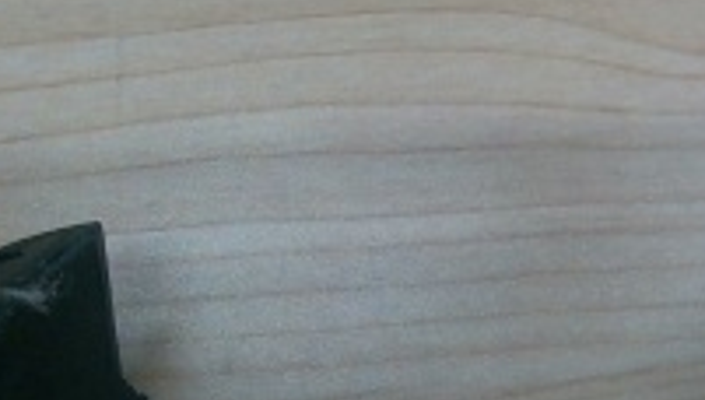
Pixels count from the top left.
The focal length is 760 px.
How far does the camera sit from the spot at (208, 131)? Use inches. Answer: About 4.5 in
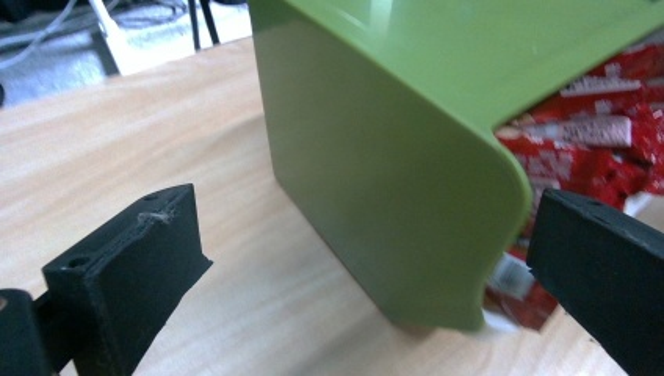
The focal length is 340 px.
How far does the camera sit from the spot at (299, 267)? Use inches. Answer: About 7.6 in
